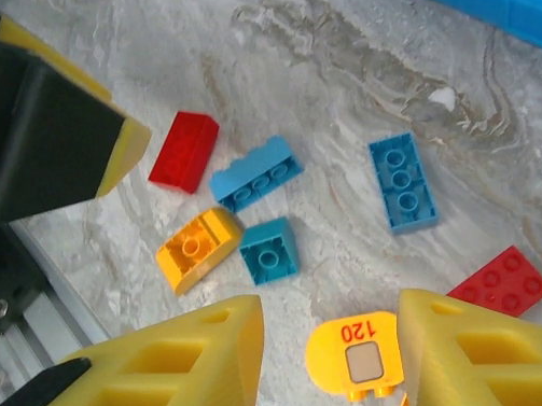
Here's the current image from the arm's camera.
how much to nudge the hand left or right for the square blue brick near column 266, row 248 Left by 39 mm.
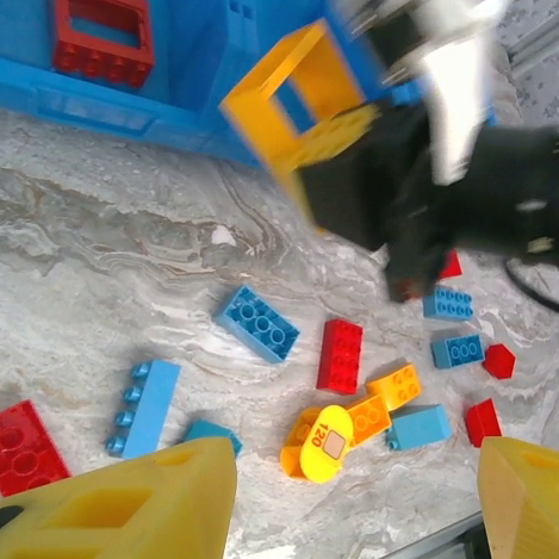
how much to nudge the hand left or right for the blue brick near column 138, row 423 Left by 135 mm.
